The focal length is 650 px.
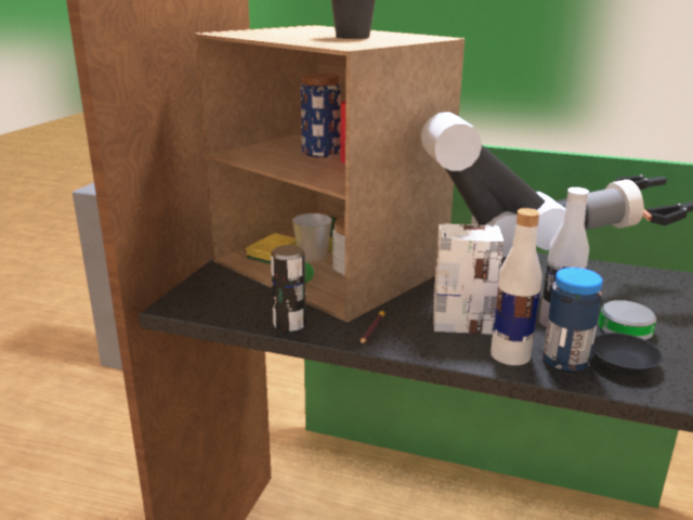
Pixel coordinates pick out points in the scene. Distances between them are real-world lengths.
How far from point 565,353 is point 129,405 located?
30.09 inches

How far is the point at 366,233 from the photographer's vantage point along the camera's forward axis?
3.478 feet

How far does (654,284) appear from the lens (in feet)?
4.041

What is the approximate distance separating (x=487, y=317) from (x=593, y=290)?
19.1cm

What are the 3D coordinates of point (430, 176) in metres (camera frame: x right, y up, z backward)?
(0.148, 0.148, -1.151)

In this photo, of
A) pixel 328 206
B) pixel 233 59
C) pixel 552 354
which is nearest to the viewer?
pixel 552 354

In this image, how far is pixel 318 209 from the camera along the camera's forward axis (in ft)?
4.882

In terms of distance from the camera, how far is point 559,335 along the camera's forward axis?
0.936 meters

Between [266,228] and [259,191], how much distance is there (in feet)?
0.283

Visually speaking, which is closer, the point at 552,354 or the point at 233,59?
the point at 552,354

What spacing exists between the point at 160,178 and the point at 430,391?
105.3cm

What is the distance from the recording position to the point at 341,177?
1095mm

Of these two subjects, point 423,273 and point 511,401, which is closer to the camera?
point 423,273

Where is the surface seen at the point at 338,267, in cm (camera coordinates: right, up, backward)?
(-1.5, -1.3, -123.6)

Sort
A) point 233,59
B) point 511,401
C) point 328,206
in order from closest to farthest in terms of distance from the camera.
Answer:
point 233,59, point 328,206, point 511,401

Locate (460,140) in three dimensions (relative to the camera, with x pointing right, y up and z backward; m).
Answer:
(0.178, 0.186, -1.015)

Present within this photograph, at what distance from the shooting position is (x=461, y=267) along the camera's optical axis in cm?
101.3

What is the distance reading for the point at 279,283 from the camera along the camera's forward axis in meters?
1.020

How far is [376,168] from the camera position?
3.386 ft

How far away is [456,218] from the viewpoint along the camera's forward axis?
5.418 ft

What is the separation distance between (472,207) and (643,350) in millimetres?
346

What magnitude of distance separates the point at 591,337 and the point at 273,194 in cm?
71.4
